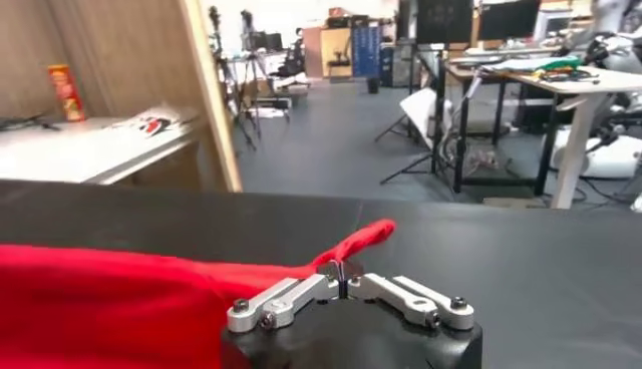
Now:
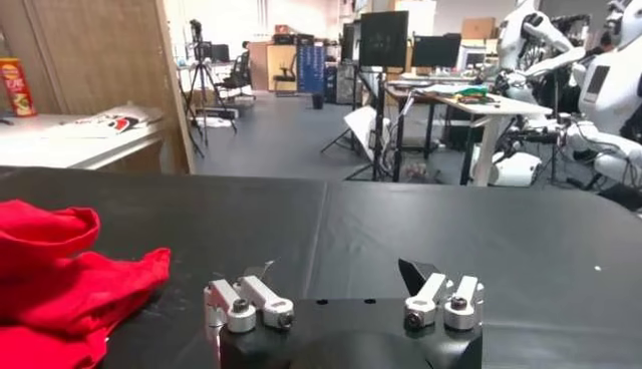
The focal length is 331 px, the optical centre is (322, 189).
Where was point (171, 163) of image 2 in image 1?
[209, 164]
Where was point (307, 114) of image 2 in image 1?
[362, 100]
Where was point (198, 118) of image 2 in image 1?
[251, 110]
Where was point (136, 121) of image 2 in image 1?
[169, 123]
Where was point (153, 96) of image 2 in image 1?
[192, 95]
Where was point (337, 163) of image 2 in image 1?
[393, 153]
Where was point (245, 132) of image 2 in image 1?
[298, 122]
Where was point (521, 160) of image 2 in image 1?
[623, 146]
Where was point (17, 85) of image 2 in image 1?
[66, 91]
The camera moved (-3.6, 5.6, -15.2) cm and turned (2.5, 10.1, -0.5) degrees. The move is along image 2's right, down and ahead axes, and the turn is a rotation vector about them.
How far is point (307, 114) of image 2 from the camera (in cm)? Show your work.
Match in image 1: (362, 100)
Lens distortion: small
With the camera's turn undone = (362, 100) rotated by (-2.5, -10.1, 0.5) degrees = (304, 116)
Shift in x = 304 - 307 = -3 px, too small to triangulate
Estimated depth: about 531.0 cm
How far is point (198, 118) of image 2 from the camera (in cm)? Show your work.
Match in image 1: (251, 110)
Lens distortion: small
With the camera's turn undone = (251, 110) rotated by (-2.5, -10.1, 0.5) degrees = (189, 120)
Shift in x = 189 - 198 = -9 px, too small to triangulate
Estimated depth: about 449.1 cm
